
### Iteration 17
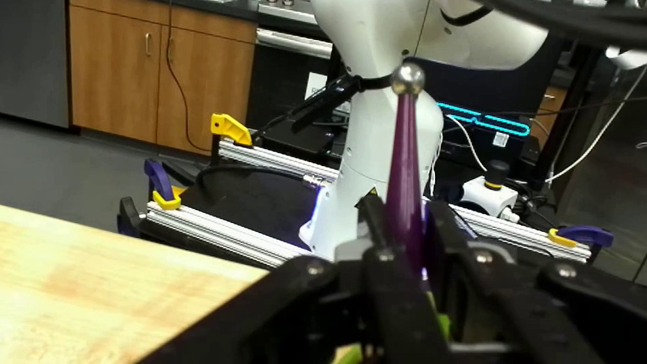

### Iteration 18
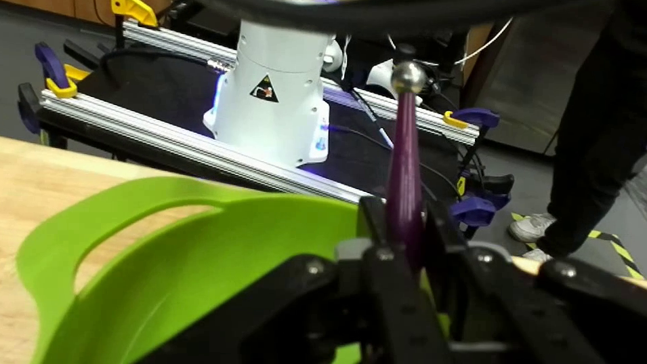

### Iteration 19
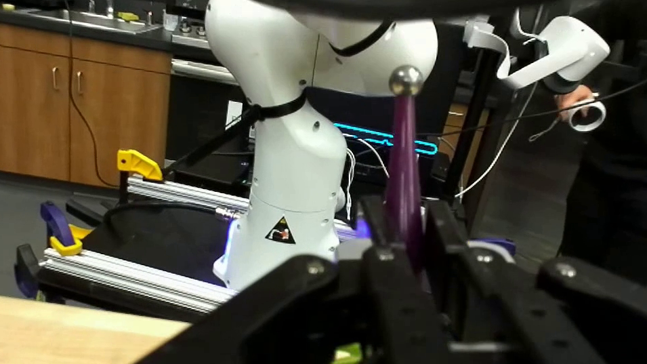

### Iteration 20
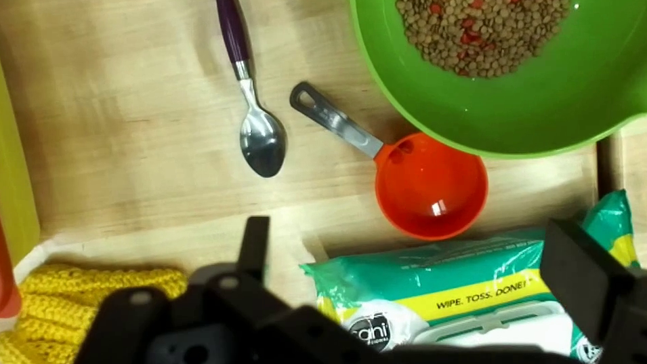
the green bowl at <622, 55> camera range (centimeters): 29.7
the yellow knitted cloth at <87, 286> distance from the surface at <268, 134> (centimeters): 18.5
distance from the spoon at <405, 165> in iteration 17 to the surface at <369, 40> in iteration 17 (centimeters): 39.0
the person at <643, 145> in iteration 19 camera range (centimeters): 129.0
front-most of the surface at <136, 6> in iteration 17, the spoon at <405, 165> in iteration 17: spoon at <405, 165> in iteration 17
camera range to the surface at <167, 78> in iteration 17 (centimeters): 244.9
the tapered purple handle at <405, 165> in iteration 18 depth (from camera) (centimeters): 16.0
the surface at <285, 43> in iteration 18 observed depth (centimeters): 56.9
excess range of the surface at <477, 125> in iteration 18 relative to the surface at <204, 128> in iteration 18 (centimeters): 12.3
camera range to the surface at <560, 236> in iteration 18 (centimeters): 171.0
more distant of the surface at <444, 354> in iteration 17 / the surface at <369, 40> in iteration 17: surface at <369, 40> in iteration 17
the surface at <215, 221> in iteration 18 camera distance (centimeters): 23.4
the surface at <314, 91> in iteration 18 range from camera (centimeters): 63.9
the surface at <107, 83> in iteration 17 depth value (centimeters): 251.8
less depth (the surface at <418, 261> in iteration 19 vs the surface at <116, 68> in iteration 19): surface at <418, 261> in iteration 19
